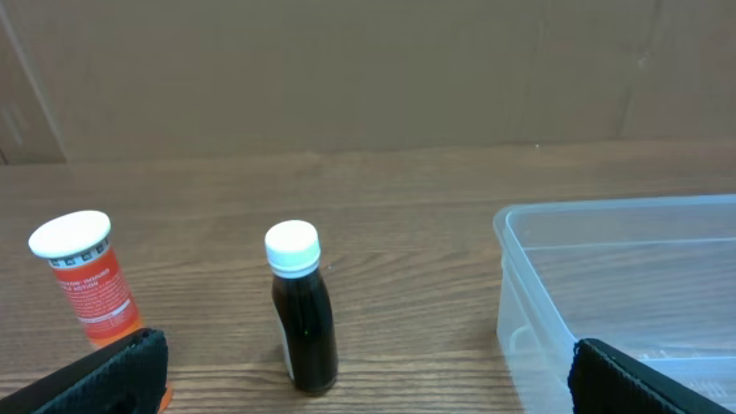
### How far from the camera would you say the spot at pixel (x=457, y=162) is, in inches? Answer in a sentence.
The camera is separated from the spot at pixel (x=457, y=162) by 22.4 inches.

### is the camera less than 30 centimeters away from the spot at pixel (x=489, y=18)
No

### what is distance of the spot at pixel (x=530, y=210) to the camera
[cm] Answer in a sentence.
The z-distance from the camera to the spot at pixel (x=530, y=210) is 27.6 centimeters.

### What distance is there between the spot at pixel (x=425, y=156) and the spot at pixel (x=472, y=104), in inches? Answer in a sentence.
The straight-line distance between the spot at pixel (x=425, y=156) and the spot at pixel (x=472, y=104) is 3.8 inches.

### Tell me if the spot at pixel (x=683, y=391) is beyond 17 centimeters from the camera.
No

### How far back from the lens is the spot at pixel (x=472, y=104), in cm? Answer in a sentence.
In this image, the depth of the spot at pixel (x=472, y=104) is roughly 58.5 centimeters.

